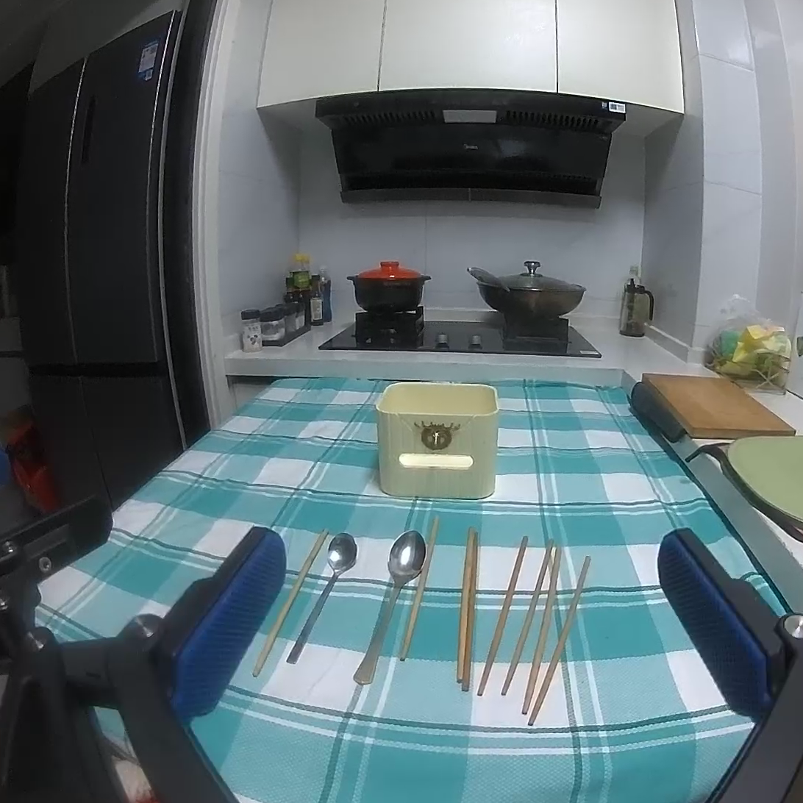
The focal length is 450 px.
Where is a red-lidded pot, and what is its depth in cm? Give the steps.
Pixel: (385, 290)
Edge pixels: (354, 287), (423, 287)
Apparent span = 423 - 354 = 69 px
Actual span ≈ 20.4 cm
Distance from the camera = focal length * actual span / apparent span = 450 * 20.4 / 69 = 133.0 cm
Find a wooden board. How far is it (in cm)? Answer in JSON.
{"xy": [707, 406], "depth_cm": 74.0}
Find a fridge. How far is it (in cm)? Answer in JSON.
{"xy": [87, 393], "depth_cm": 106.8}
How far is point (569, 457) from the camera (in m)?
0.726
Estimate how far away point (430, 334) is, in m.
1.355
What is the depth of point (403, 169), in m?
1.316
